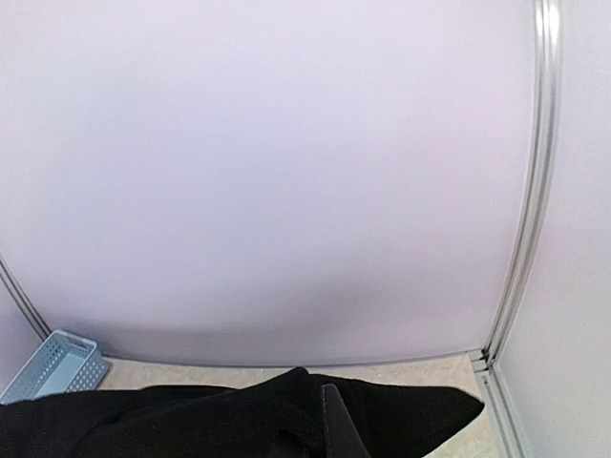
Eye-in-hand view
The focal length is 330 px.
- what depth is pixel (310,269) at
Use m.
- 0.525 meters
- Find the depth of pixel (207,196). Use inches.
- 18.6 inches
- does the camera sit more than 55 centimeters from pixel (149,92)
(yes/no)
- no
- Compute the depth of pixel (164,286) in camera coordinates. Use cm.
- 57.3 centimeters
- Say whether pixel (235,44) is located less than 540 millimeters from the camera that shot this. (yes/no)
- yes
